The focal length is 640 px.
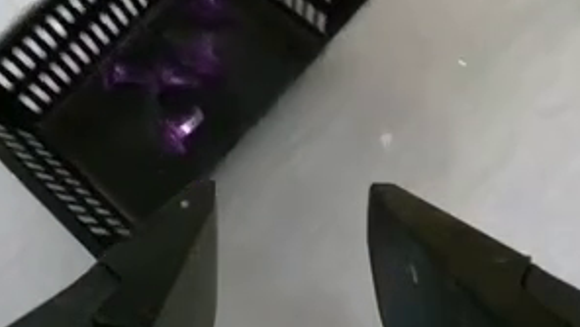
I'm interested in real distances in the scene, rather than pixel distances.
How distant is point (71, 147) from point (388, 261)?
0.238m

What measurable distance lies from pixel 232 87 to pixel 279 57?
0.027 m

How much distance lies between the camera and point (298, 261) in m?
0.288

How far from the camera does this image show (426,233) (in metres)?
0.087

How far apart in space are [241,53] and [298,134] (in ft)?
0.161

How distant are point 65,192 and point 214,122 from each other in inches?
3.04

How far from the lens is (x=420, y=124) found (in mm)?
302

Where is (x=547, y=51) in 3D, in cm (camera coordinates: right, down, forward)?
(12.2, -5.4, 30.8)

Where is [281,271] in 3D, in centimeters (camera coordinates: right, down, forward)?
(-0.5, 4.7, 28.7)

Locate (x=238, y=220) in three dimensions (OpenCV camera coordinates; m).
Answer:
(-0.024, 0.026, 0.294)

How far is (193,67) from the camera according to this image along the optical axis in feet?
1.015

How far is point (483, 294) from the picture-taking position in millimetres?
71

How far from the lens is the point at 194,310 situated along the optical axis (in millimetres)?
81

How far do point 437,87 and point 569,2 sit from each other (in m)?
0.079

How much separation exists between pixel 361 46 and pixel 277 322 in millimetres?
136

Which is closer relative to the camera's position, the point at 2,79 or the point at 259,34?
the point at 2,79

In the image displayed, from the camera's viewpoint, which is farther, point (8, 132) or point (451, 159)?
point (451, 159)

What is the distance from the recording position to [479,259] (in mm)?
80

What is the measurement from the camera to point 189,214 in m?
0.092

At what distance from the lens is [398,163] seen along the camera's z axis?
11.71 inches
